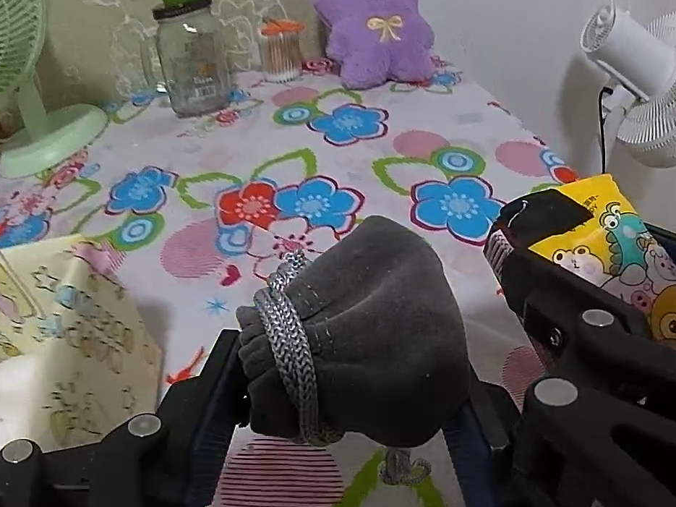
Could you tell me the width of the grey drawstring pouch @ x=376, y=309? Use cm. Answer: Roughly 5.1 cm.
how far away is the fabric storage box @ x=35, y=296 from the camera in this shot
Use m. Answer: Roughly 0.190 m.
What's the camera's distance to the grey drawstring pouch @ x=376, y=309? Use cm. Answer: Roughly 9.8 cm.
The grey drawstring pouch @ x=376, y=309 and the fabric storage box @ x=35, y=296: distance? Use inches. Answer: Roughly 7.4 in.
